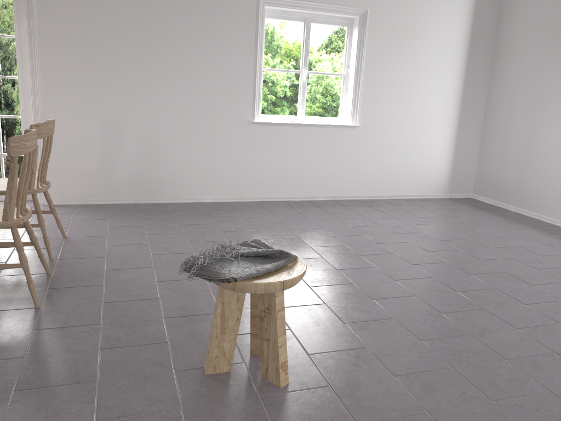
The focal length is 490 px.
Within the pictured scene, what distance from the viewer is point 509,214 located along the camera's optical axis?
17.6ft

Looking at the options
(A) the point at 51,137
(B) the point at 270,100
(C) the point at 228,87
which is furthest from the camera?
(B) the point at 270,100

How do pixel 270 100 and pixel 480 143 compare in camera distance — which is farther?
pixel 480 143

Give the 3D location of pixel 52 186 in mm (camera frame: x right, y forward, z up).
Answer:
(-2178, 4638, 233)

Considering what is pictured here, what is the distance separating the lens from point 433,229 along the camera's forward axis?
4.57 metres

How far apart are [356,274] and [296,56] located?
292 centimetres

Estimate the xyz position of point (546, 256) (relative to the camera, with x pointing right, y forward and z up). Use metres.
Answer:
(2.15, 3.93, -0.37)

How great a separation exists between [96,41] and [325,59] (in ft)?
7.79

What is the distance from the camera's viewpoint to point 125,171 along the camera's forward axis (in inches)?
189

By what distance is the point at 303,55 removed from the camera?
528cm

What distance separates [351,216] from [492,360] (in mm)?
2690

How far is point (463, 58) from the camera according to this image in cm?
569

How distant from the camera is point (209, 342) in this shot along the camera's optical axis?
2.04 metres

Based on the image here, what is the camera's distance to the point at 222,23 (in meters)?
4.76

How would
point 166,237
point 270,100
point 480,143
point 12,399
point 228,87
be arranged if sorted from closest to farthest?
1. point 12,399
2. point 166,237
3. point 228,87
4. point 270,100
5. point 480,143

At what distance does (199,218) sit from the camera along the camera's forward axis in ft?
14.7

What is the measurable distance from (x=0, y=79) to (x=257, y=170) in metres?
2.58

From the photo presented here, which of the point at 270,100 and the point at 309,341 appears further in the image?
the point at 270,100

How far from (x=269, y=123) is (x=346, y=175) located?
1117mm

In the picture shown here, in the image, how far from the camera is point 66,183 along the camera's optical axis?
4672 mm

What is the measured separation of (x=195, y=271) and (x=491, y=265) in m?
2.59

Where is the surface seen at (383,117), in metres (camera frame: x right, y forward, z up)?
(1.18, 5.55, 1.07)

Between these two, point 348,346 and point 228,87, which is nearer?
point 348,346
